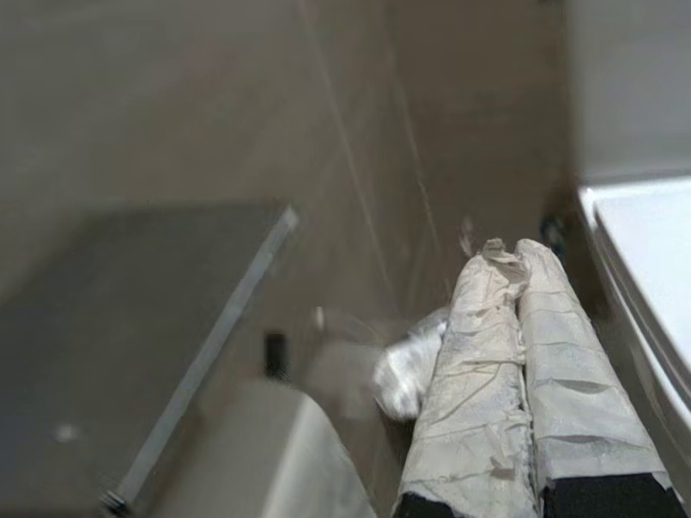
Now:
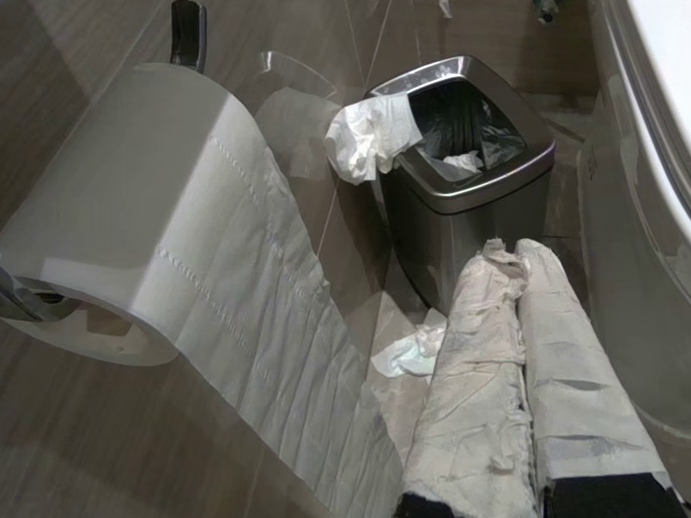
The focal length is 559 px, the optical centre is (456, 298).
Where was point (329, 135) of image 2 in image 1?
[375, 380]
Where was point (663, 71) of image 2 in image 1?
[651, 298]
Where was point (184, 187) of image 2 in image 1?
[275, 479]
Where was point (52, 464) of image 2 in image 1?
out of view
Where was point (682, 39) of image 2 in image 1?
[663, 268]
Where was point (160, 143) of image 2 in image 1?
[257, 445]
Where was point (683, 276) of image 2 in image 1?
out of view
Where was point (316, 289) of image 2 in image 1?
out of view
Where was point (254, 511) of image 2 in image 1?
out of view
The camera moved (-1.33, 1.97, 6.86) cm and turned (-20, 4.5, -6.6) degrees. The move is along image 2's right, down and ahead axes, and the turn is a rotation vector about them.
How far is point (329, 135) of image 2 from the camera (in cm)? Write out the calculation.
In image 1: (375, 380)
Lens distortion: small
With the camera's turn undone = (375, 380) rotated by (20, -4.5, 6.6) degrees = (330, 170)
Disparity in y = 170 − 135 = 35 px
Pixels from centre = 170 − 298 = -128 px
Depth = (focal length × move down − pixels from centre × move ahead) / disparity = (559 × 1.97 − (-128) × 6.86) / 35 = (1101.23 − (-878.08)) / 35 = 1979.31 / 35 = 56.6 cm
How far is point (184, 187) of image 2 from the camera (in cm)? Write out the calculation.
In image 1: (275, 479)
Lens distortion: small
With the camera's turn undone = (275, 479) rotated by (20, -4.5, 6.6) degrees = (225, 257)
Disparity in y = 257 − 187 = 70 px
Pixels from centre = 257 − 298 = -41 px
Depth = (focal length × move down − pixels from centre × move ahead) / disparity = (559 × 1.97 − (-41) × 6.86) / 70 = (1101.23 − (-281.26)) / 70 = 1382.49 / 70 = 19.7 cm
